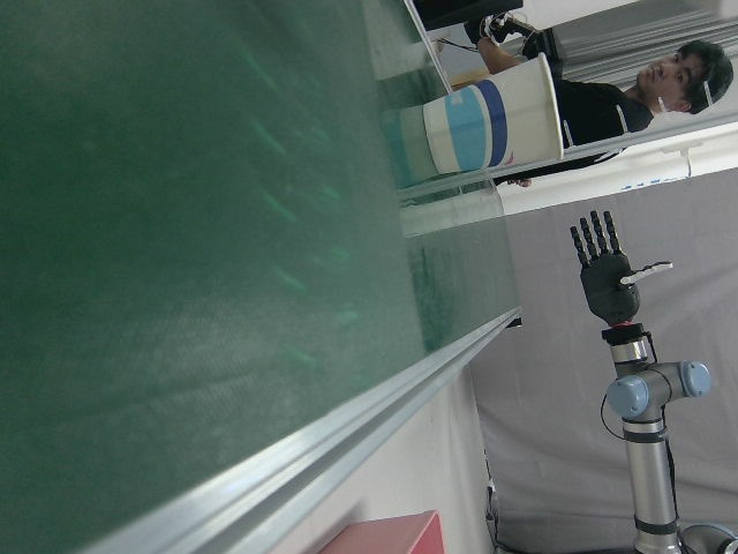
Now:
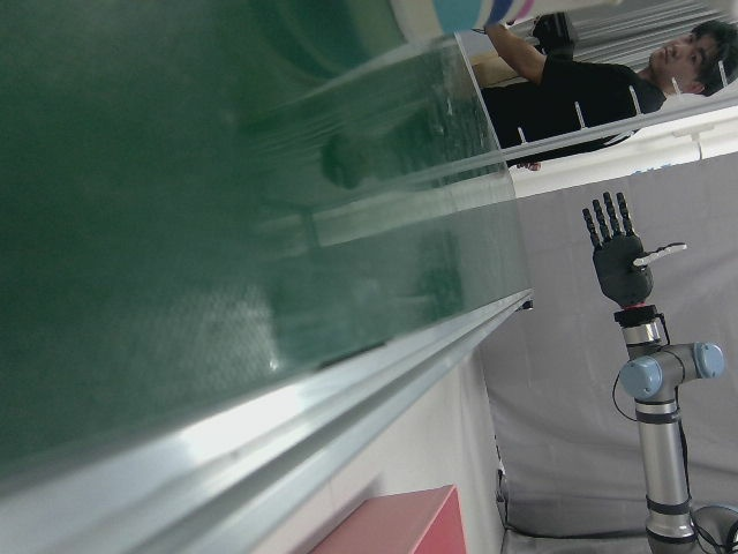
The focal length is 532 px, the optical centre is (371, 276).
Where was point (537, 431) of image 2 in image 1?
[527, 448]
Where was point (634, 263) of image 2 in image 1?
[621, 282]
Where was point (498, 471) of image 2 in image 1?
[488, 488]
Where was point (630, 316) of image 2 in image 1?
[617, 335]
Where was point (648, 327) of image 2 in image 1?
[636, 345]
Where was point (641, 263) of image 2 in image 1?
[628, 282]
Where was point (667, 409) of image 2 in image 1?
[653, 428]
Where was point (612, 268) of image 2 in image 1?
[600, 286]
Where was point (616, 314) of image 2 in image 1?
[604, 332]
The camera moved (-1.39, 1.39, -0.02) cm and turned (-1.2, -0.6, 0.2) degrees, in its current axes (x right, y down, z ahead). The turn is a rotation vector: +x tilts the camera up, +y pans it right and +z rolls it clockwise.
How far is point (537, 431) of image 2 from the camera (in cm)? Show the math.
In image 1: (527, 448)
Lens distortion: small
With the camera's turn undone = (527, 448) rotated by (1.2, 0.6, -0.2) degrees = (533, 436)
Disparity in y = 436 - 431 = 5 px, too small to triangulate
Estimated depth ≈ 158.3 cm
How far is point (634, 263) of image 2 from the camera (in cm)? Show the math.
In image 1: (621, 282)
Lens distortion: small
With the camera's turn undone = (621, 282) rotated by (1.2, 0.6, -0.2) degrees = (628, 270)
Disparity in y = 270 - 263 = 7 px, too small to triangulate
Estimated depth ≈ 118.1 cm
